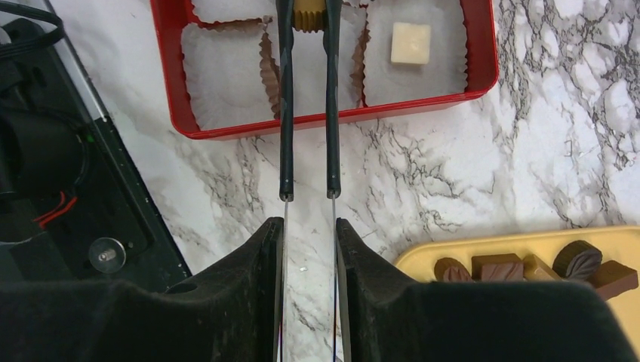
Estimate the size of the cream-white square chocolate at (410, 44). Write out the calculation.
Real size: about 2.7 cm
Opposite edges: (410, 63), (412, 23)
Size in pixels = sqrt((412 - 410)^2 + (63 - 23)^2) = 40 px
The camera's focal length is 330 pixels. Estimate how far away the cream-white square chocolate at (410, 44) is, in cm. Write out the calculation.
Distance = focal length * real size / size in pixels = 330 * 2.7 / 40 = 22.3 cm
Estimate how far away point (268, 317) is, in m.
0.097
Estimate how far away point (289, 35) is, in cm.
14.2
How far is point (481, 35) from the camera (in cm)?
20.4
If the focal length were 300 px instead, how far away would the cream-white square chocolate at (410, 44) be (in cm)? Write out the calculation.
Distance = focal length * real size / size in pixels = 300 * 2.7 / 40 = 20.2 cm
